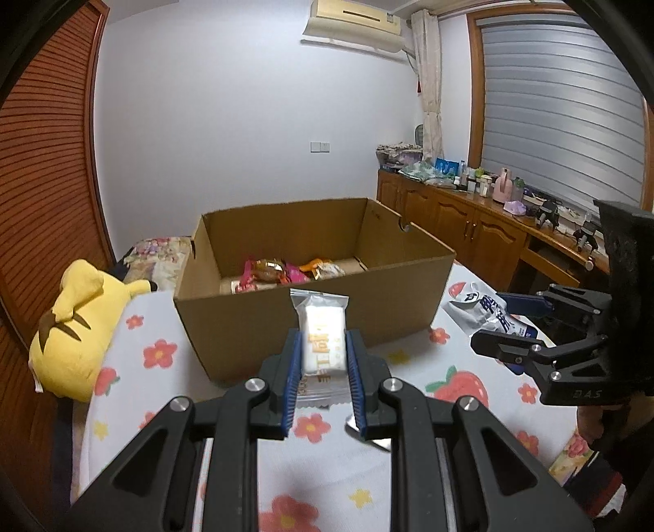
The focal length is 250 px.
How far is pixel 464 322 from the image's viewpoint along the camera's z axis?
16.4cm

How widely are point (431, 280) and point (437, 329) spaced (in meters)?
0.104

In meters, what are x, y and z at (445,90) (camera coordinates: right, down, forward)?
(1.054, -1.576, 1.573)

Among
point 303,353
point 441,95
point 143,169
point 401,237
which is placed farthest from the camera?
point 441,95

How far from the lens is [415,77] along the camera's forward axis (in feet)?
5.963

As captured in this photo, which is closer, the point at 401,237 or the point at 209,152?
the point at 401,237

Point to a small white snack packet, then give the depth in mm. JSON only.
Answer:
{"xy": [323, 327], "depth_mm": 121}

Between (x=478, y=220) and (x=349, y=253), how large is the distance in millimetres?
1213

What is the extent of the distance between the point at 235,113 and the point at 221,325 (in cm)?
195.4

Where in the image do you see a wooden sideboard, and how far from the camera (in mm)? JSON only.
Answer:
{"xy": [470, 219], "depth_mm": 1352}

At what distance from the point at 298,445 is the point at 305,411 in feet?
0.131

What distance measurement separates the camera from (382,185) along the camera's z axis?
87.44 inches

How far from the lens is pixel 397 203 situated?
2.073 metres

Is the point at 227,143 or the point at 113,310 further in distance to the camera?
the point at 227,143

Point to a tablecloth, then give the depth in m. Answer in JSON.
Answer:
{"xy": [164, 352], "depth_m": 0.276}

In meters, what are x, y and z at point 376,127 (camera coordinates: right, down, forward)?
(0.478, -1.322, 2.006)

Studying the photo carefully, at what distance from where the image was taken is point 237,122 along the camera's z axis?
5.309 feet

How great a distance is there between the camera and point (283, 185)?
6.631 feet

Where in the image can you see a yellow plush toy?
(77, 323)

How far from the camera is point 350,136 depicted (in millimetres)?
1980

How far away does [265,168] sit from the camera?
1.892 metres
